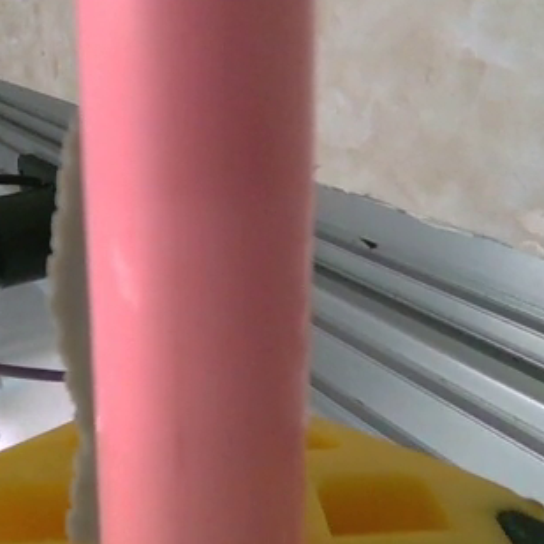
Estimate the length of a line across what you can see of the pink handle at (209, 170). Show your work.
True size ≈ 1.7 cm
Opposite edges: (81, 170), (312, 170)
Size in the image = 312 - 81 = 231 px
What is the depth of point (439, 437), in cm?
24.2
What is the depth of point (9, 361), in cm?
71.4
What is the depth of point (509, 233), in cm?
21.0
